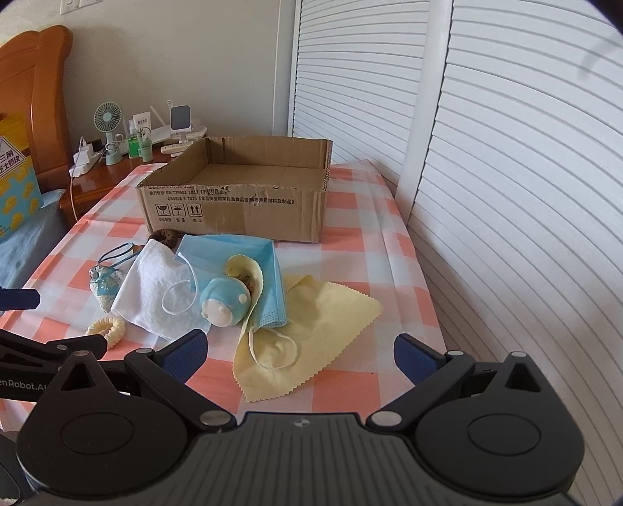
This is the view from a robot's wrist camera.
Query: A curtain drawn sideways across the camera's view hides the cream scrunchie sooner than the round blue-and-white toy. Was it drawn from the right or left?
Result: left
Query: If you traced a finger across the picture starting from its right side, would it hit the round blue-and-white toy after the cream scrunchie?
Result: no
